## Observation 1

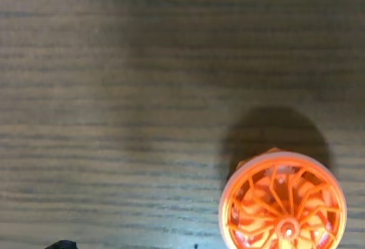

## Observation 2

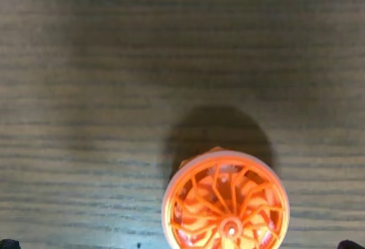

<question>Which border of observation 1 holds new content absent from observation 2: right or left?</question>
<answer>Left.</answer>
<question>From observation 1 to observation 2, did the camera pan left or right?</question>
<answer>Right.</answer>
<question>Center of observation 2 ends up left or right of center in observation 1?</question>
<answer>Right.</answer>
